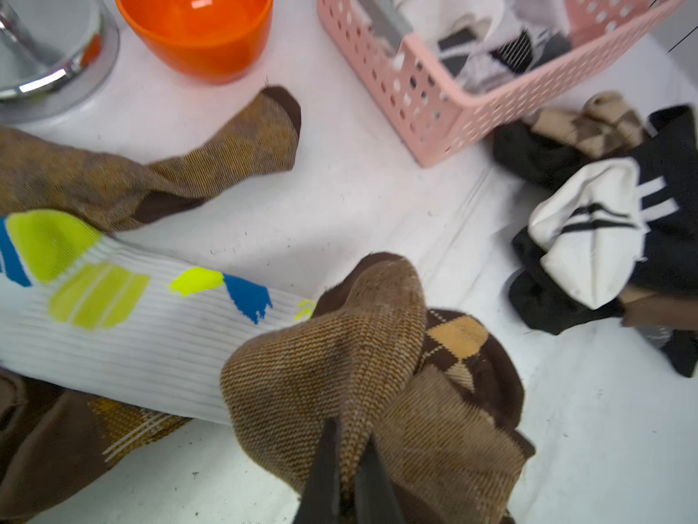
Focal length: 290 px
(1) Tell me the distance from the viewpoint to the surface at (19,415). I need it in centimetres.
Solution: 14.2
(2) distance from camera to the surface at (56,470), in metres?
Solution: 0.137
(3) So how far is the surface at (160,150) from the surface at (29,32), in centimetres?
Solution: 12.1
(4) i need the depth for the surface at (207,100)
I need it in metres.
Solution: 0.243
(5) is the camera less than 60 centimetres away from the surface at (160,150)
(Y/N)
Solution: Y
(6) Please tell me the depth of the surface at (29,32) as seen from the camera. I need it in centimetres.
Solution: 21.3
